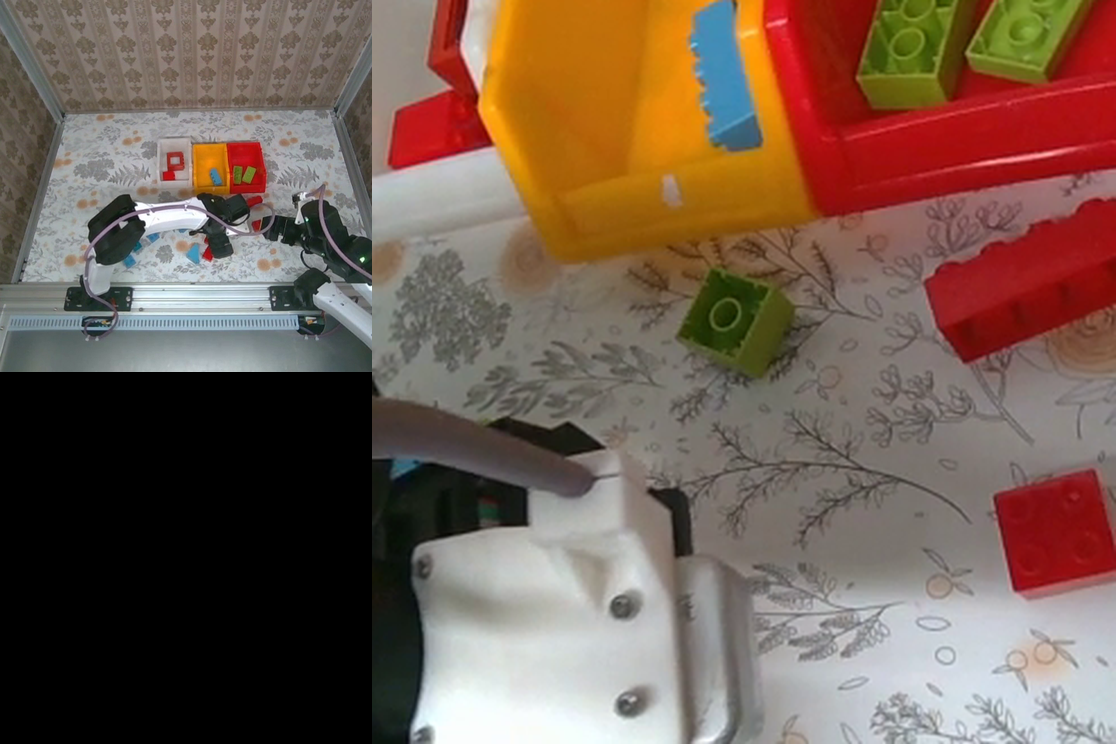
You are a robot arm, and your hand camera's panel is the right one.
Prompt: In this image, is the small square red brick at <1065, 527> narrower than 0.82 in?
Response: No.

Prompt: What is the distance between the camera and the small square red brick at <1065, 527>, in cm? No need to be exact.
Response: 26 cm.

